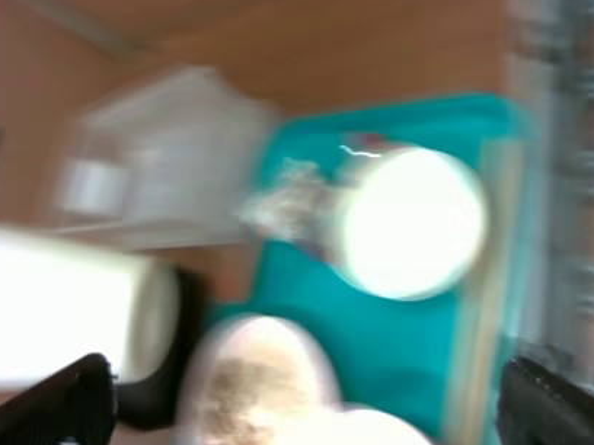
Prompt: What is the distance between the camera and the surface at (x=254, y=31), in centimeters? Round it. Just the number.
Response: 67

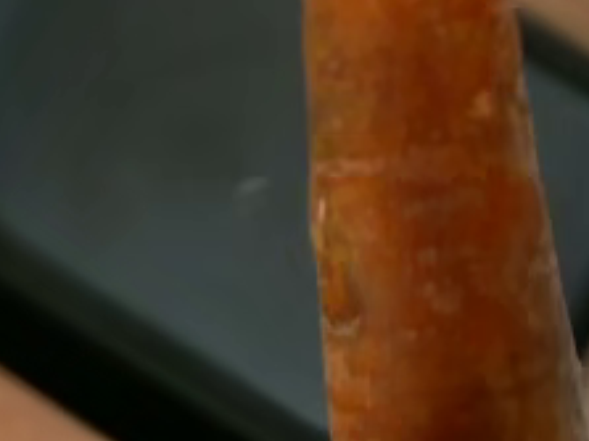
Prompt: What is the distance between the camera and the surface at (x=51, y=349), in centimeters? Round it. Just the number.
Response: 35

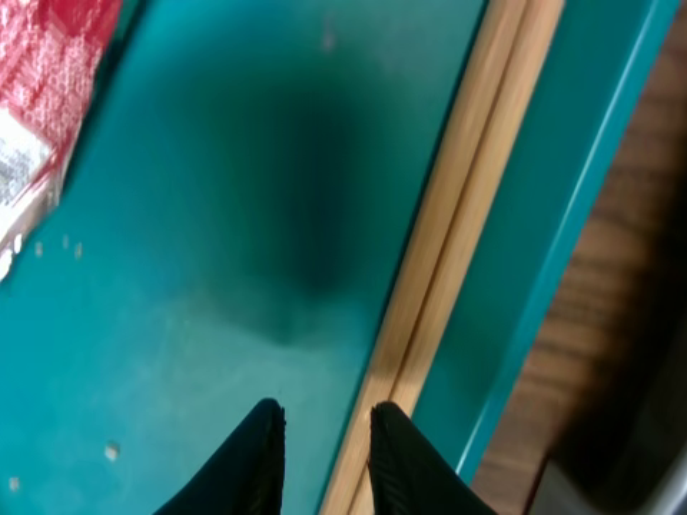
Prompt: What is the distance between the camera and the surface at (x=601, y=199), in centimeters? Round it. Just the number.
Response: 11

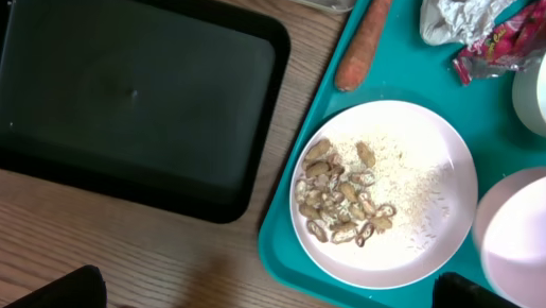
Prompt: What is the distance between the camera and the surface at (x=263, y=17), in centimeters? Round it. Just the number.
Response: 29

